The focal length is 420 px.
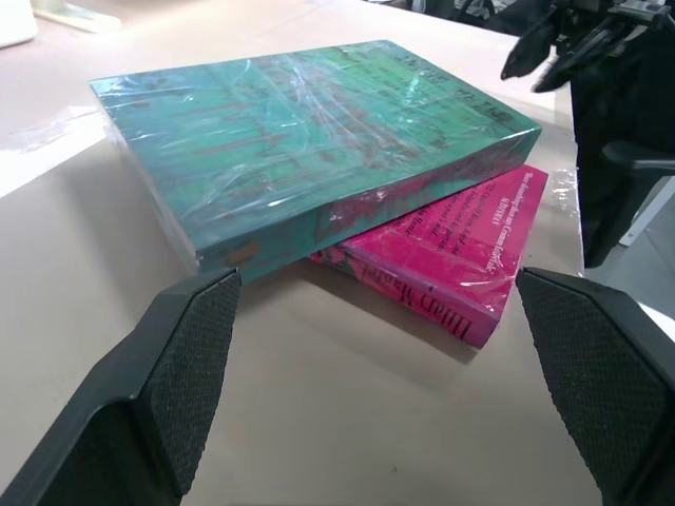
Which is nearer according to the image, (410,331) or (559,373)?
(559,373)

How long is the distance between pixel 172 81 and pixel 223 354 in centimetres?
22.4

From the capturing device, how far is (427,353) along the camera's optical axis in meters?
0.187

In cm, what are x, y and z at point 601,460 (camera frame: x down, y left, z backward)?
(3.4, -4.4, -6.8)

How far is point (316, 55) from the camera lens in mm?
318

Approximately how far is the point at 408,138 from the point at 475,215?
6.0 cm

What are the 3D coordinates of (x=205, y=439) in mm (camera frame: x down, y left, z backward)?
(34, 25, -76)

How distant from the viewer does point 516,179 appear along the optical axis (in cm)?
28.4

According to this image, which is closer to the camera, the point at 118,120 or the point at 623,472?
the point at 623,472

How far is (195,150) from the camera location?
0.678ft

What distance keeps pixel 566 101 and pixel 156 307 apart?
0.628 metres

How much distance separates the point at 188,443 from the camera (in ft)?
0.226

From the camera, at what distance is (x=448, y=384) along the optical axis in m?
0.177

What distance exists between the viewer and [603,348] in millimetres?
70

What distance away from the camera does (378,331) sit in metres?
0.191

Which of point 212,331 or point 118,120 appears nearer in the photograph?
point 212,331

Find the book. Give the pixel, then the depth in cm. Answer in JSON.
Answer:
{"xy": [307, 138], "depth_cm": 22.8}

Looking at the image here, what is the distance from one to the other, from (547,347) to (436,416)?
0.294 feet
